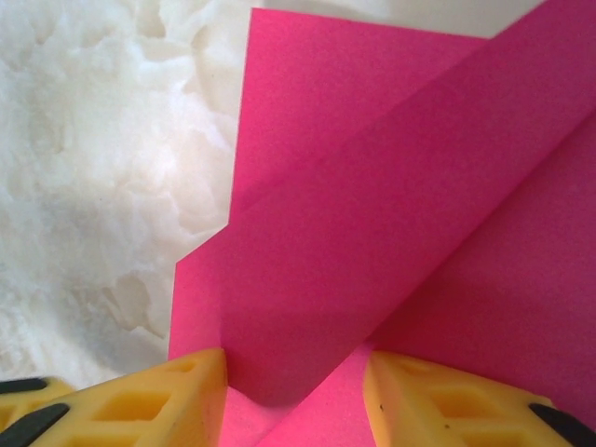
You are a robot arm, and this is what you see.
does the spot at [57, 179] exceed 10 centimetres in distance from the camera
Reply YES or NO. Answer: YES.
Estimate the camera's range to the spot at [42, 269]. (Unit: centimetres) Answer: Close to 20.4 centimetres.
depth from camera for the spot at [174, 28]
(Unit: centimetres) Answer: 10.4 centimetres.
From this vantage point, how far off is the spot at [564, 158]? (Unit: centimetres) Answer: 6.1 centimetres.
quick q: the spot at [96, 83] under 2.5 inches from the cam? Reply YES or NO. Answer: NO.
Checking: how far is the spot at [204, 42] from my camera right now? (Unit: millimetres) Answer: The spot at [204, 42] sits about 98 millimetres away.
